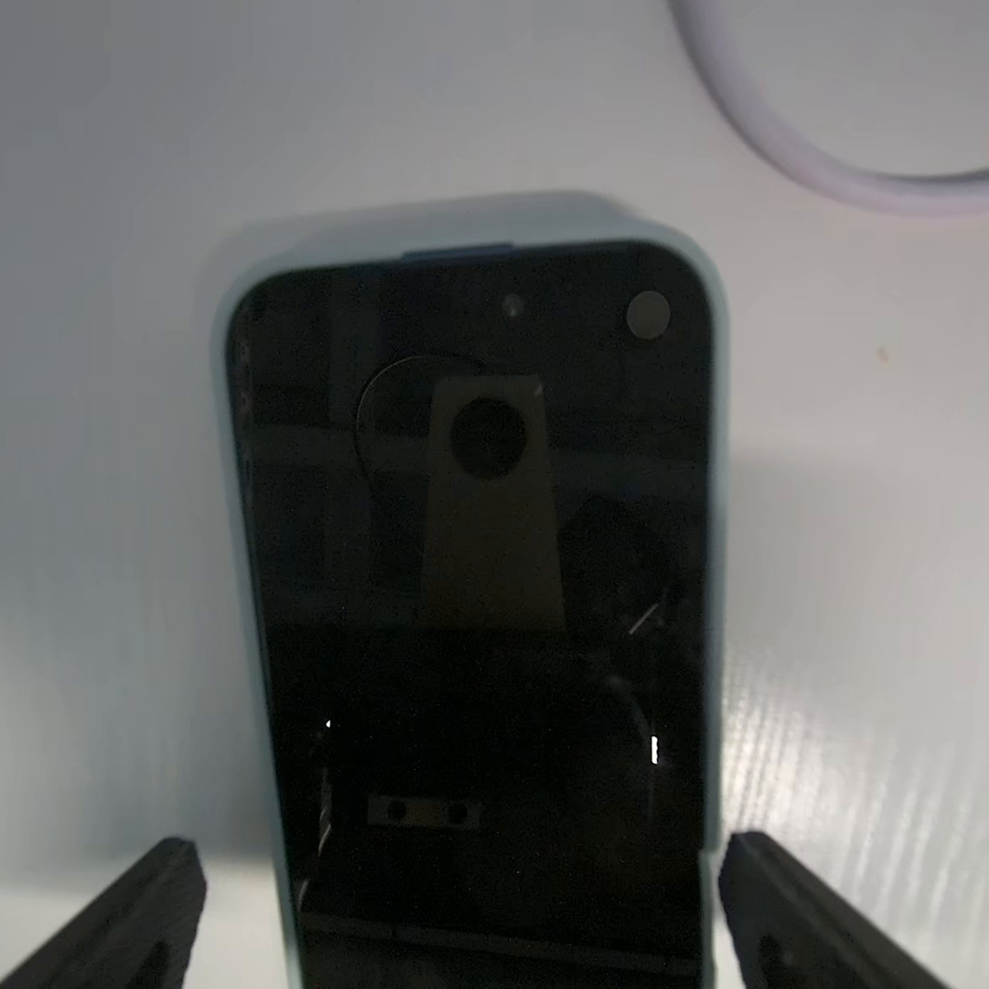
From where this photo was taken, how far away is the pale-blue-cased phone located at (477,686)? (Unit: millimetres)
88 millimeters
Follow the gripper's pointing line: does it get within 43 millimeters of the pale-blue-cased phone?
yes
